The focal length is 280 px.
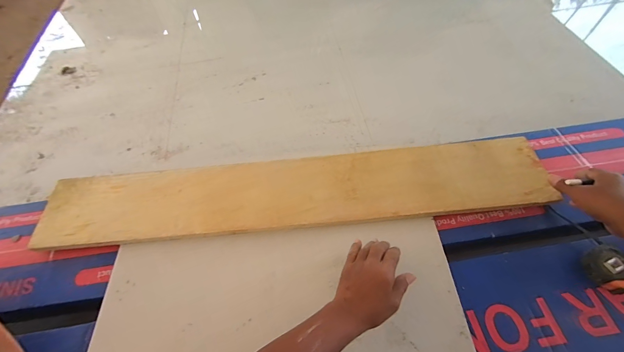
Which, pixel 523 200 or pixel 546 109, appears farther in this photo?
pixel 546 109

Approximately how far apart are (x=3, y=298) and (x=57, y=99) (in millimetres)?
743

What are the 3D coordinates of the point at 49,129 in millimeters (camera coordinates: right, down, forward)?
(-831, -146, 890)

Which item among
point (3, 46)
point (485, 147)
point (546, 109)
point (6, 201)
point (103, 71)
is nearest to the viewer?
point (485, 147)

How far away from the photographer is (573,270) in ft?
1.554

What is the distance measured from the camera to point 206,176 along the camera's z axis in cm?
57.5

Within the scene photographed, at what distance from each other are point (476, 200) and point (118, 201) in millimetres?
699

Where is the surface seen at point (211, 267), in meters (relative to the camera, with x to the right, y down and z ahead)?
(-0.178, 0.162, 0.497)

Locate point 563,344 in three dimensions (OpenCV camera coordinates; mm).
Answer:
(384, 257, 429)

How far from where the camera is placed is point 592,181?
44.7 cm

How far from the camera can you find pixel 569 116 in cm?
90.1

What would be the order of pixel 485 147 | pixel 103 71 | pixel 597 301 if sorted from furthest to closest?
pixel 103 71
pixel 485 147
pixel 597 301

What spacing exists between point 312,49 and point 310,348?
102.4cm

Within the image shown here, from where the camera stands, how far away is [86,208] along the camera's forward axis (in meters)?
0.562

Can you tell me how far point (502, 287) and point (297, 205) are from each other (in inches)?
14.91

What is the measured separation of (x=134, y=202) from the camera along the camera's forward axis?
561 mm

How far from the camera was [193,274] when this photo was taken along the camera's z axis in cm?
49.6

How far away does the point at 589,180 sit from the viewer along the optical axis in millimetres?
450

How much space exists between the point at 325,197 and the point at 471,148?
1.068 ft

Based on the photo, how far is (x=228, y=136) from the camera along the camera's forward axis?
33.02 inches

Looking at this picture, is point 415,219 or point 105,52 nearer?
point 415,219

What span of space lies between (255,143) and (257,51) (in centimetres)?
45.2

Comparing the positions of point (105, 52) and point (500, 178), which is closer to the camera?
point (500, 178)
